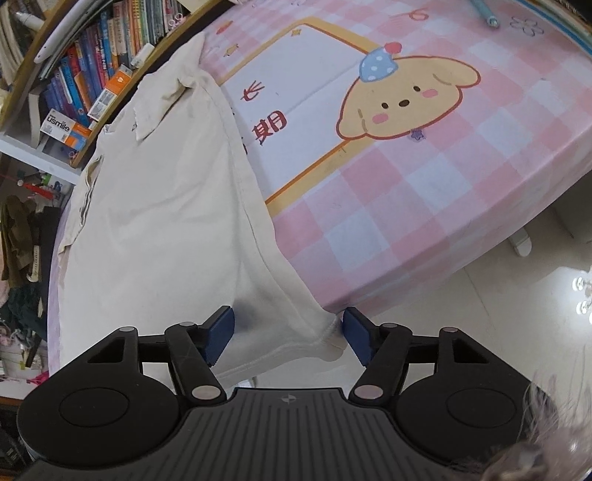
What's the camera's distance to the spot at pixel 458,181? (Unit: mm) Its depth is about 116 millimeters.
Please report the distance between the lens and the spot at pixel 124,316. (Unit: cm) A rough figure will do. It's 24 centimeters away.
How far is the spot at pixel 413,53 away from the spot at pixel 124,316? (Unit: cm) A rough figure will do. Straight line: 34 centimeters.
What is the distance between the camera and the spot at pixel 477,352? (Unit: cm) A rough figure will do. 7 centimeters.
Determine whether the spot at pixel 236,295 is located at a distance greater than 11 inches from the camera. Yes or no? No.
